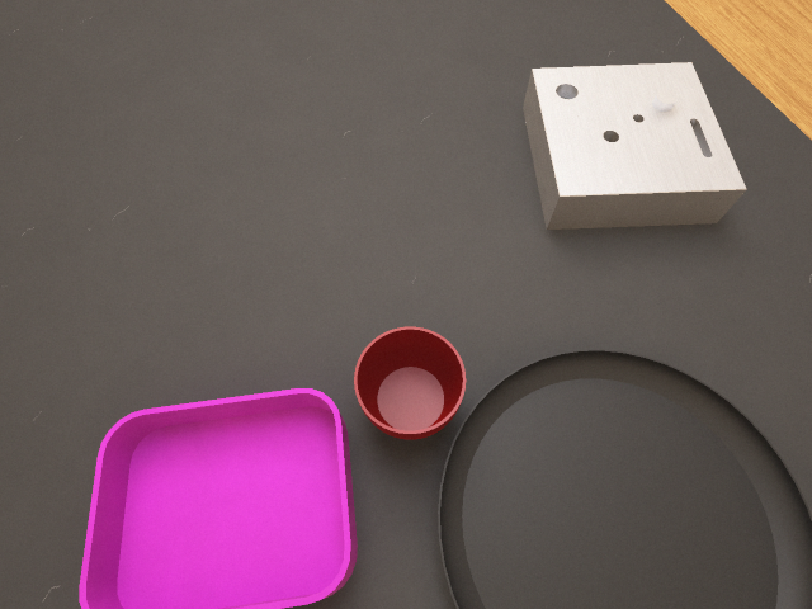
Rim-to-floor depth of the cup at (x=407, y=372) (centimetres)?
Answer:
4.1 centimeters
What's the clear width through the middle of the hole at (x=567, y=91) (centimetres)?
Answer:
1.7 centimeters
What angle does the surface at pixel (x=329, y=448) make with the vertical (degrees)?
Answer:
90°
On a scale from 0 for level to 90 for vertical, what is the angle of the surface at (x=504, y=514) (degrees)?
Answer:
0°
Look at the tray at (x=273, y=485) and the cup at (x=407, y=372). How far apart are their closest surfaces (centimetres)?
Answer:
1.3 centimeters
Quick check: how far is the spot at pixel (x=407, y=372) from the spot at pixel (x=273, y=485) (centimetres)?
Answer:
10.5 centimeters
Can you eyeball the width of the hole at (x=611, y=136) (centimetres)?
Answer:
1.2 centimeters
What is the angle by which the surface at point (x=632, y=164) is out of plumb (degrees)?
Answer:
90°
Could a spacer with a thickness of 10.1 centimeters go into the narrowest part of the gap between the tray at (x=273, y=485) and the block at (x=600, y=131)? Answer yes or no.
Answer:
Yes
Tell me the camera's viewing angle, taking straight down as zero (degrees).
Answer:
27°
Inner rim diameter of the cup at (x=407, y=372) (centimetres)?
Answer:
5.9 centimeters
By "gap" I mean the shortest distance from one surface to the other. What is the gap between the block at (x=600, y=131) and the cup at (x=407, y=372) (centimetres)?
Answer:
13.6 centimeters
